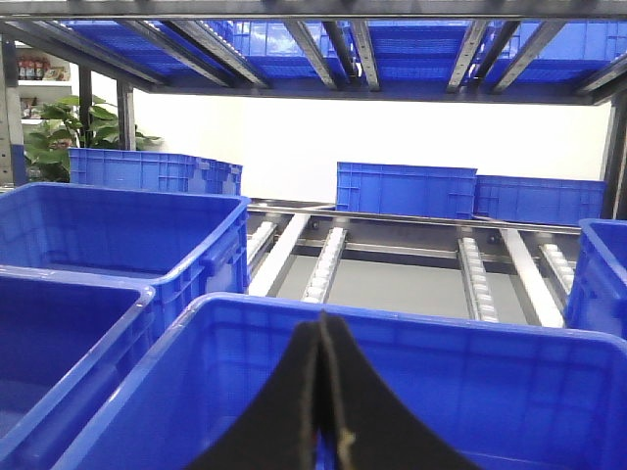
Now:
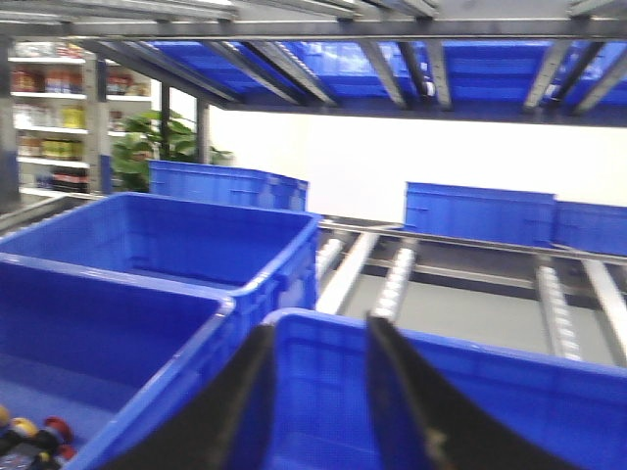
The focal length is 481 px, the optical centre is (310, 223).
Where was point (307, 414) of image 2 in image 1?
[236, 397]
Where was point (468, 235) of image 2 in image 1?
[398, 212]
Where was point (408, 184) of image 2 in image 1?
[339, 164]
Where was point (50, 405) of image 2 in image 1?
out of view
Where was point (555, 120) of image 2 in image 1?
[477, 99]
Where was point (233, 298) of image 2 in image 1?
[154, 286]
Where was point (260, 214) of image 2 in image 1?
[185, 200]
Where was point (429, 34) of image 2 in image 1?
[353, 13]
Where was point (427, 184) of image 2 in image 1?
[357, 164]
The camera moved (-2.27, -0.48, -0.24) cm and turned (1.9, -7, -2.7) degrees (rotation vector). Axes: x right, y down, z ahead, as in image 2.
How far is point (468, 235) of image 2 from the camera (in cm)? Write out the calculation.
In image 1: (398, 212)
Lens distortion: small
Corrected for the turn = (398, 212) rotated by (-1.9, 7, 2.7) degrees = (460, 234)
Shift in x = 460 - 468 = -8 px, too small to triangulate
Depth by eye ≈ 145.1 cm
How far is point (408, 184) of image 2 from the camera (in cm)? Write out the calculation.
In image 1: (339, 164)
Lens distortion: small
Corrected for the turn = (339, 164) rotated by (-1.9, 7, 2.7) degrees = (401, 182)
Shift in x = 401 - 408 = -7 px, too small to triangulate
Depth by eye ≈ 150.9 cm
